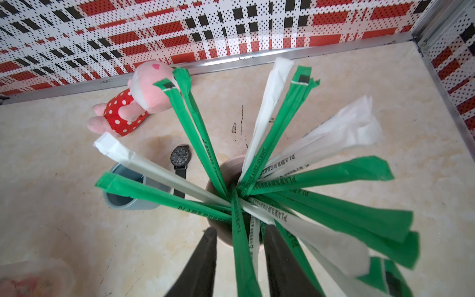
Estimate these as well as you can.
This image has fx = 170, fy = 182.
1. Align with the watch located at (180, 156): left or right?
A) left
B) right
A) left
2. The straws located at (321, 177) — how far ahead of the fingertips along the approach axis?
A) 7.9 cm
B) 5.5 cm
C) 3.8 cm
C) 3.8 cm
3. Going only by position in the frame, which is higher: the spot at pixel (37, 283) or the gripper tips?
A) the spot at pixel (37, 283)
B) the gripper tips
B) the gripper tips
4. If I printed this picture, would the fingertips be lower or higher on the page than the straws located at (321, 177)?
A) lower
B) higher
A) lower
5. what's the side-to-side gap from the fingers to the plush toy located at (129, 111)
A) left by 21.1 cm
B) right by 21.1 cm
A) left by 21.1 cm
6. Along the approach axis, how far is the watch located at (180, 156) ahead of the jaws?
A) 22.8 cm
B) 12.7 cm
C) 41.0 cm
A) 22.8 cm
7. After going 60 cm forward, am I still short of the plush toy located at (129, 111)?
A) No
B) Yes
A) No
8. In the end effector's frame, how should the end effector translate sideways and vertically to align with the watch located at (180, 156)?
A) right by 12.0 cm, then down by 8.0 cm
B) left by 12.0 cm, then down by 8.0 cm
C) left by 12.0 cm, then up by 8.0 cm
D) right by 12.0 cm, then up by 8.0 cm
B) left by 12.0 cm, then down by 8.0 cm
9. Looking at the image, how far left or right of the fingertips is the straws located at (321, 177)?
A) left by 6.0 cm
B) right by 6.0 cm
B) right by 6.0 cm
